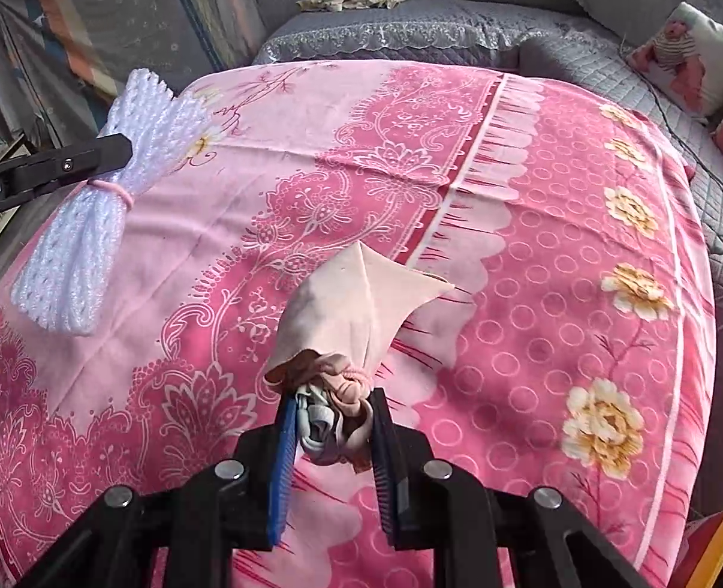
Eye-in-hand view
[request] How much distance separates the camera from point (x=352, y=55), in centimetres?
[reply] ~109.8 cm
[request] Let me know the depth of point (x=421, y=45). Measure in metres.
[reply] ~1.041 m
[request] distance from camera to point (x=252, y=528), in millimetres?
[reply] ~62 mm
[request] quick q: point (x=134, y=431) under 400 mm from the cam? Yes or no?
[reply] Yes
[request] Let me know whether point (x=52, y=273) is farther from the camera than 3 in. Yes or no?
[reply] Yes
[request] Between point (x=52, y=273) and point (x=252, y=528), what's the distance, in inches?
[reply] ~6.2 in
